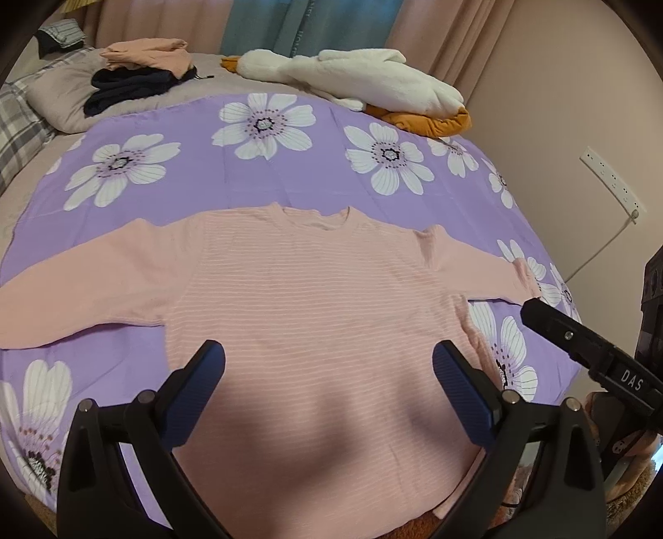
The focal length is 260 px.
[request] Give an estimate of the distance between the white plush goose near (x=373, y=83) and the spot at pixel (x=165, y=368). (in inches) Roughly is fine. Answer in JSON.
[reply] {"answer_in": 30}
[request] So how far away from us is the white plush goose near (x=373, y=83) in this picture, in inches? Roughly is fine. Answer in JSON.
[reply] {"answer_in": 22}
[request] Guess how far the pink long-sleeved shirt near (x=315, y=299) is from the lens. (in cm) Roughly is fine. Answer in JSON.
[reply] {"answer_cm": 28}
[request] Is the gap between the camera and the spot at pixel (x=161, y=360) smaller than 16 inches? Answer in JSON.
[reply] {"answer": true}
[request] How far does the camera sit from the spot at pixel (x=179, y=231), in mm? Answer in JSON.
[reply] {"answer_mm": 281}
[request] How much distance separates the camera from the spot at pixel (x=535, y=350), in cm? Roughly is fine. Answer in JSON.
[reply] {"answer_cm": 34}
